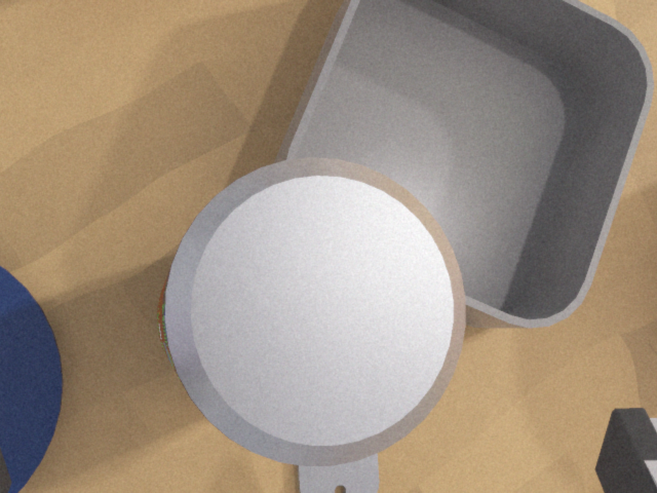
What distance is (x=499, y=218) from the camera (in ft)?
0.922

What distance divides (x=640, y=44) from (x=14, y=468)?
242 mm

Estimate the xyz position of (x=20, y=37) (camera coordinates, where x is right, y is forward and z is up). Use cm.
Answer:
(-10.1, 25.2, 6.9)

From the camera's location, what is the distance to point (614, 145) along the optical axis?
26.5cm

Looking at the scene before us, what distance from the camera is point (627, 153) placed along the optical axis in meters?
0.254

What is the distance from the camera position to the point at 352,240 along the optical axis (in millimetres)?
132

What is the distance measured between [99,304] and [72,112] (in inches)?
2.52

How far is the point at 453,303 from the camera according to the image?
13.5cm

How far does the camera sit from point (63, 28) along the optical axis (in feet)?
0.839

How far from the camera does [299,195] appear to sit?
13.0cm

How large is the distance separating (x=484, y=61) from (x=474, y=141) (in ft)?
0.100

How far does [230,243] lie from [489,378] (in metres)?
0.174

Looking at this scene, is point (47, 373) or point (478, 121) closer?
point (47, 373)

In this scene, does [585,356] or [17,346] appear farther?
[585,356]

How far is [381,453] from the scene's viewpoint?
0.266 m

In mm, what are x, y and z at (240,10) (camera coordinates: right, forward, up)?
(-31, 270, 82)
